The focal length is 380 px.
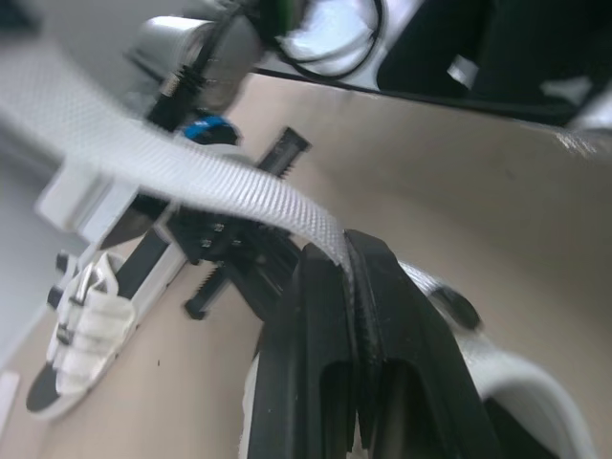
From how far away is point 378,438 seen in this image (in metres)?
0.064

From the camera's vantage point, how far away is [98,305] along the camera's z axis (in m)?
0.343

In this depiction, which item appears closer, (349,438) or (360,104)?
(349,438)

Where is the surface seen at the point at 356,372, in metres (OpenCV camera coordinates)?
(0.008, 0.024, 0.062)

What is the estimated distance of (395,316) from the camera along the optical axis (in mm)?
63

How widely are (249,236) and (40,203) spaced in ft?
0.279

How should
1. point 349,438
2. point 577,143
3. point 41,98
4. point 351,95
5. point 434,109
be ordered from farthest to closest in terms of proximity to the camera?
point 351,95
point 434,109
point 577,143
point 41,98
point 349,438

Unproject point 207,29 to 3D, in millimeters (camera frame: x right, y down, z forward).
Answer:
(-61, -122, 232)

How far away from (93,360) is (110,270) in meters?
0.085

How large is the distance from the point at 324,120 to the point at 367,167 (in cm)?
10.2

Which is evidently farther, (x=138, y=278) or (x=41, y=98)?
(x=138, y=278)

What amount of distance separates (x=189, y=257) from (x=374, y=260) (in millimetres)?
132

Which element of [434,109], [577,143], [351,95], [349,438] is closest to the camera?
[349,438]

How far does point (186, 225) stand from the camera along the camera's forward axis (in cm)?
18.1

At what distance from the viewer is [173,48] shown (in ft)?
0.762

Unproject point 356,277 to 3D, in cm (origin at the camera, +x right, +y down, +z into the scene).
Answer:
(0.9, 1.0, 7.2)

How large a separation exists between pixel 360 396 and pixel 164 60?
240 millimetres

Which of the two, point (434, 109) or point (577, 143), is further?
point (434, 109)

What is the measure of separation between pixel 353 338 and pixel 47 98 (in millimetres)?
93

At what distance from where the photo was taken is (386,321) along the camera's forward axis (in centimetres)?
6.2

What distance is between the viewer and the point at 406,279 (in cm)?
7.0

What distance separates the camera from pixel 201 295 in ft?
0.697

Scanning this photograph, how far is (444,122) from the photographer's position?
230 millimetres
